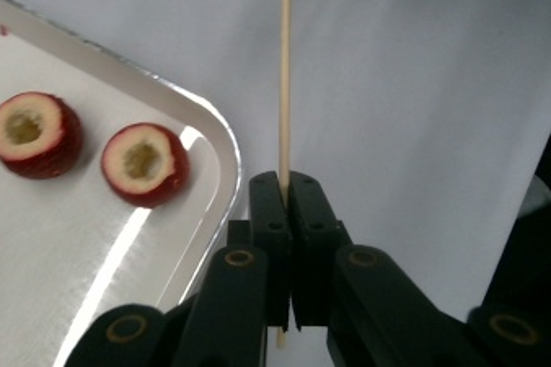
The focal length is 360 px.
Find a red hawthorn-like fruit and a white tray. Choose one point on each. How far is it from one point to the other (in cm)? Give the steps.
Red hawthorn-like fruit: pixel (144, 162), depth ~ 12.6 cm
White tray: pixel (41, 253), depth ~ 13.7 cm
Gap in the image plane ~ 5.6 cm
Depth gap = 13.7 - 12.6 = 1.1 cm
Total distance = sqrt(gap in the image plane**2 + depth gap**2) = sqrt(5.6**2 + 1.1**2) = 5.7 cm
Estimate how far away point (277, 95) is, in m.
0.152
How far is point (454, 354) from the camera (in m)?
0.048
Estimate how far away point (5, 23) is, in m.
0.142
